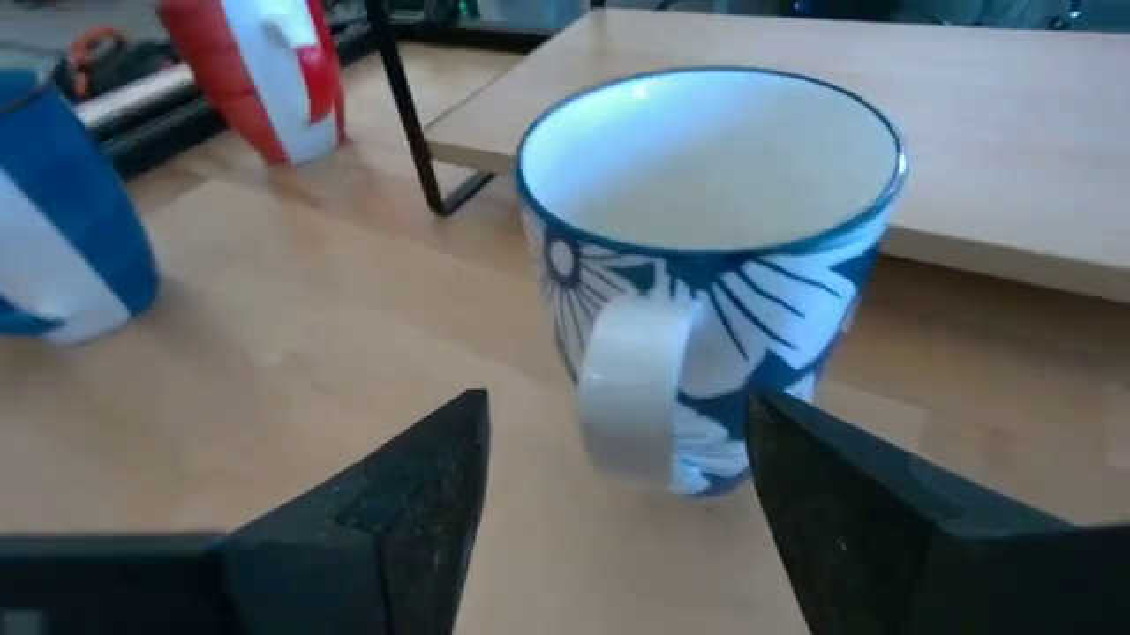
Weighing the white handle located at (641, 328) against the blue mug located at (712, 177) for camera distance, the nearer is the white handle.
Along the camera's viewing axis, the red mug located at (256, 50) is thirty-two centimetres out.
The white handle located at (641, 328) is roughly two centimetres across.
The width across the blue mug located at (712, 177) works out to seven centimetres.
From the red mug located at (256, 50) to the blue mug located at (712, 177) it is twenty-nine centimetres.
The longest measurement of the white handle located at (641, 328) is around four centimetres.
